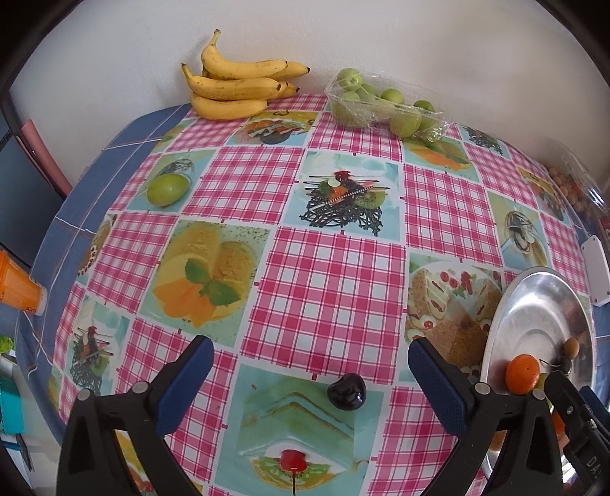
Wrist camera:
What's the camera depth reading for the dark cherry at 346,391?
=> About 0.138 meters
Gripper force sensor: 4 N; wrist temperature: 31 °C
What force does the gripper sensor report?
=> 4 N
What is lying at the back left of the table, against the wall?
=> It is a bunch of yellow bananas.
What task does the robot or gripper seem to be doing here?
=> It seems to be picking up pieces of fruit and sorting them into place.
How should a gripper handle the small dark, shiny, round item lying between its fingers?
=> It should close slowly and squeeze lightly so the item isn't crushed and doesn't roll away.
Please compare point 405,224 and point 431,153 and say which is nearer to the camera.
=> Point 405,224
